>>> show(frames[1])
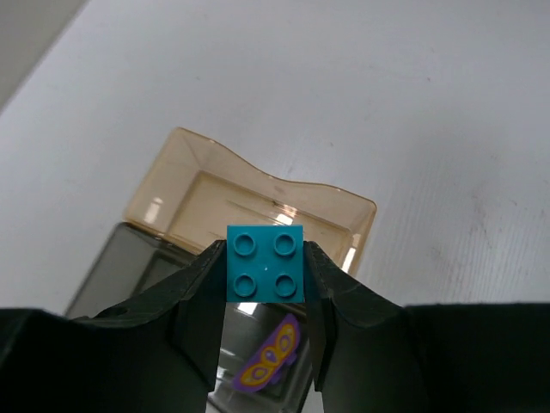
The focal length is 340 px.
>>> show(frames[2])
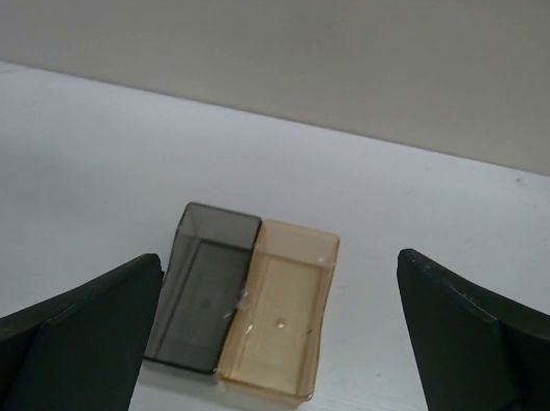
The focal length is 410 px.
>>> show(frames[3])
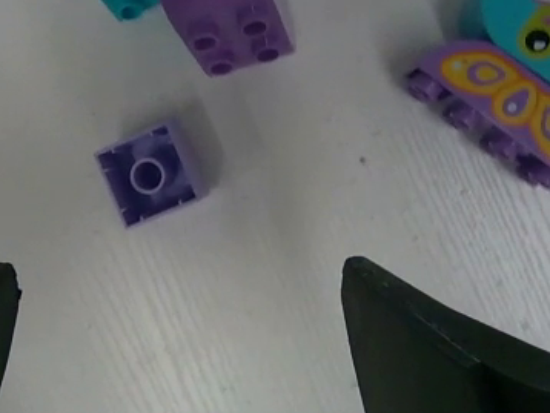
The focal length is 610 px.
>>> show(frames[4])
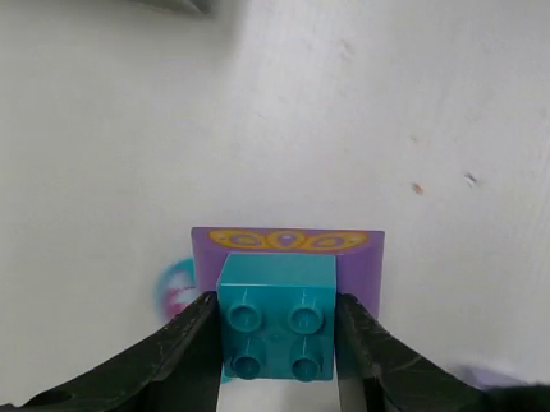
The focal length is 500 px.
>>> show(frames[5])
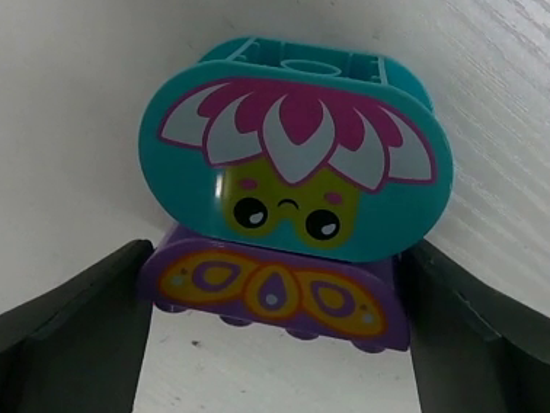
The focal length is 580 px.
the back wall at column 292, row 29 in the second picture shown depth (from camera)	18.9 inches.
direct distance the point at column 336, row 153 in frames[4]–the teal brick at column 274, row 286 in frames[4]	6.0 inches.
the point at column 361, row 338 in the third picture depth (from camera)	5.4 inches.
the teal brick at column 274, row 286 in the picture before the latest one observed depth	5.0 inches.
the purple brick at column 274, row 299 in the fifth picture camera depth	5.0 inches.
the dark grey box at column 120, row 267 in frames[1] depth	9.6 inches.
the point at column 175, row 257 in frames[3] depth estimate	9.6 inches.
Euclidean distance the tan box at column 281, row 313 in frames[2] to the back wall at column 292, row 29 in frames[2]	12.8 inches.
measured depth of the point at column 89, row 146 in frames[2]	21.5 inches.
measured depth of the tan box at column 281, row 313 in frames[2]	16.8 inches.
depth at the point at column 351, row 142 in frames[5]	4.3 inches.
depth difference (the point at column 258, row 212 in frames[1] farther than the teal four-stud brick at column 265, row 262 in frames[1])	6.4 inches.
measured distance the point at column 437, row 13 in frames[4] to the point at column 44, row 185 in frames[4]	9.3 inches.
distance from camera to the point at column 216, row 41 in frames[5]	5.4 inches.
